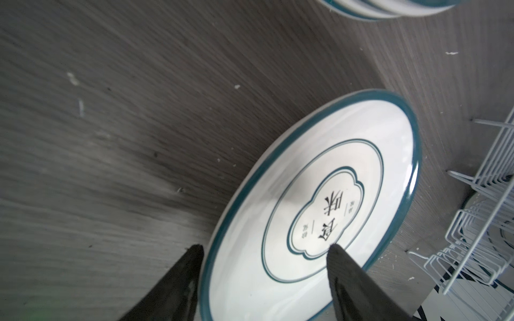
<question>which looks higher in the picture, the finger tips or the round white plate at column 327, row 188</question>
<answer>the round white plate at column 327, row 188</answer>
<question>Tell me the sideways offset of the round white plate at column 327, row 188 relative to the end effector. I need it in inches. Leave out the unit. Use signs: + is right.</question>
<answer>+1.8</answer>
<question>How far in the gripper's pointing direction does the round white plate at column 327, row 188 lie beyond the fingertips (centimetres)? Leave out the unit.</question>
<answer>3.9</answer>
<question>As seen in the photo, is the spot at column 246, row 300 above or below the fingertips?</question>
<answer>below</answer>
